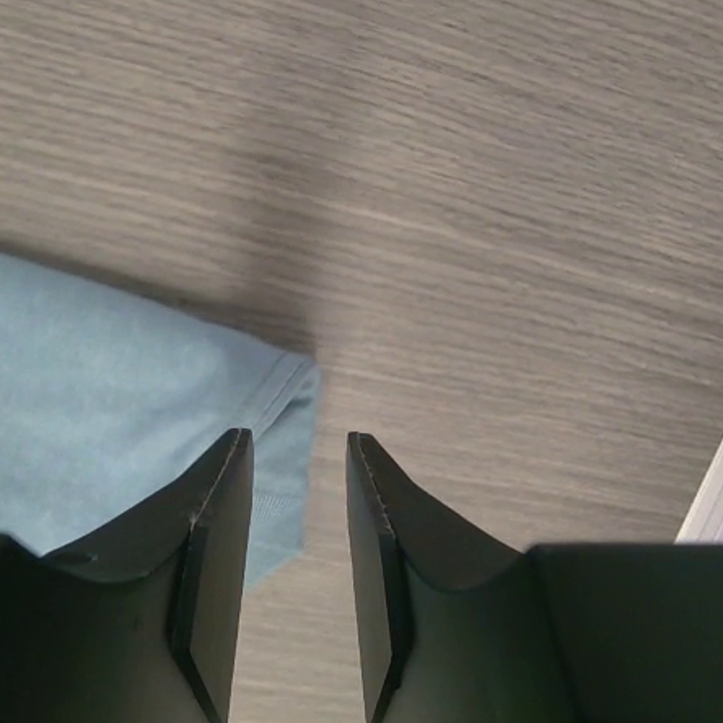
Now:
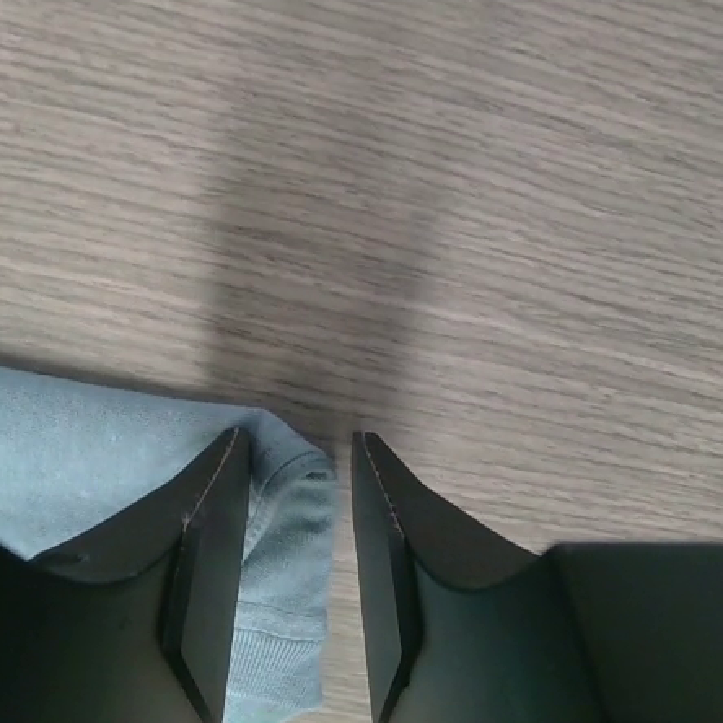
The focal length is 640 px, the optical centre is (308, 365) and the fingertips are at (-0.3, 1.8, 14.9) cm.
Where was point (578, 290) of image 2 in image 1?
[498, 205]
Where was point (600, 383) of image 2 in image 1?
[517, 279]
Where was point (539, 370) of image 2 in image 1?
[472, 268]
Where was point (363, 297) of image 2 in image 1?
[339, 207]
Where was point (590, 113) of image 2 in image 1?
[501, 71]
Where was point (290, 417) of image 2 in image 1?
[284, 304]
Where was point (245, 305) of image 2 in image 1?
[250, 214]
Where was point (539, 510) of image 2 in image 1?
[476, 382]
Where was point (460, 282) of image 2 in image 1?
[411, 198]
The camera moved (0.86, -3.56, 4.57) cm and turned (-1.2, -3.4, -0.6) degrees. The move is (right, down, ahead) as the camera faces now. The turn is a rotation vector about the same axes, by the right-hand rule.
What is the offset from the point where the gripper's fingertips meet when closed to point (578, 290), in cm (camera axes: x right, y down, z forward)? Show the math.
Match in image 1: (498, 205)
Lens distortion: small
With the camera's turn undone = (498, 205) rotated by (1.2, 3.4, 0.6) degrees = (543, 190)
Disparity in y = 190 - 290 = -100 px
Pixels from centre = 190 - 365 = -175 px
Depth = (focal length * move down - pixels from centre * move ahead) / disparity = (640 * (-3.56) - (-175) * 4.57) / (-100) = (-2278.4 - (-799.75)) / (-100) = -1478.65 / (-100) = 14.8 cm
Right of the camera = (x - centre x) * depth / focal length = (578 - 308) * 14.8 / 640 = 6.2 cm
Down from the camera = (y - centre y) * depth / focal length = (290 - 365) * 14.8 / 640 = -1.7 cm
Offset = (right, down, depth) - fingertips = (6.2, -1.7, 14.8) - (-0.3, 1.8, 14.9) = (6.5, -3.5, -0.1) cm
Between the fingers? no
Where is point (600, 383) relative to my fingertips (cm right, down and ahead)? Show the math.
Match in image 1: (517, 279)
Lens distortion: small
With the camera's turn undone = (517, 279) rotated by (1.2, 3.4, 0.6) degrees = (562, 266)
Disparity in y = 266 - 383 = -117 px
Pixels from centre = 266 - 365 = -99 px
Depth = (focal length * move down - pixels from centre * move ahead) / disparity = (640 * (-3.56) - (-99) * 4.57) / (-117) = (-2278.4 - (-452.43)) / (-117) = -1825.97 / (-117) = 15.6 cm
Right of the camera = (x - centre x) * depth / focal length = (600 - 308) * 15.6 / 640 = 7.1 cm
Down from the camera = (y - centre y) * depth / focal length = (383 - 365) * 15.6 / 640 = 0.4 cm
Offset = (right, down, depth) - fingertips = (7.1, 0.4, 15.6) - (-0.3, 1.8, 14.9) = (7.4, -1.4, 0.7) cm
Between the fingers? no
